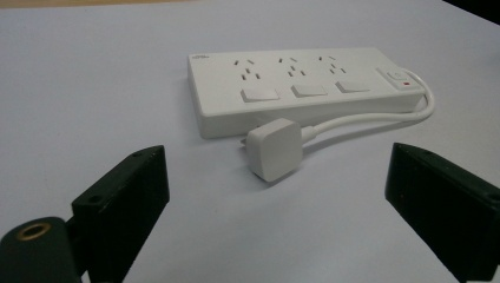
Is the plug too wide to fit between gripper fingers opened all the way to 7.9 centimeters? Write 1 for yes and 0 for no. 0
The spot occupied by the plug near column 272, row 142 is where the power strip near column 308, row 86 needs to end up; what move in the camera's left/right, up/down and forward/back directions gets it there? 3.5 centimeters left; 4.7 centimeters down; 5.5 centimeters back.
